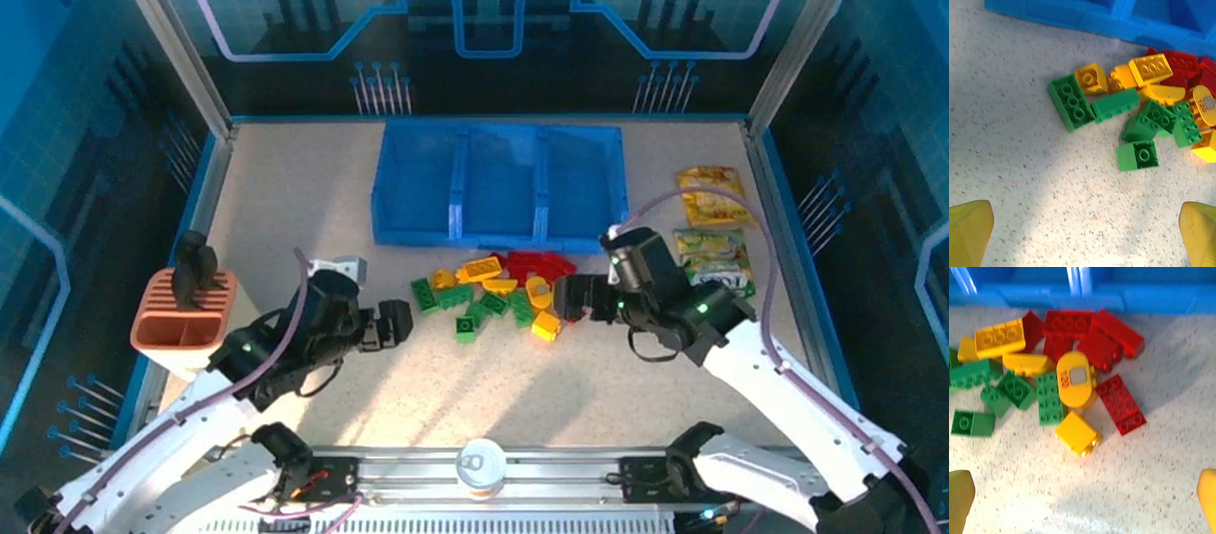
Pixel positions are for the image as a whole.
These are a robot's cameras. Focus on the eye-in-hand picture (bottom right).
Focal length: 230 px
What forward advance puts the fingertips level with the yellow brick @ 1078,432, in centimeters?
13.3 cm
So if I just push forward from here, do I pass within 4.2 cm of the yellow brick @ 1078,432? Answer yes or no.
no
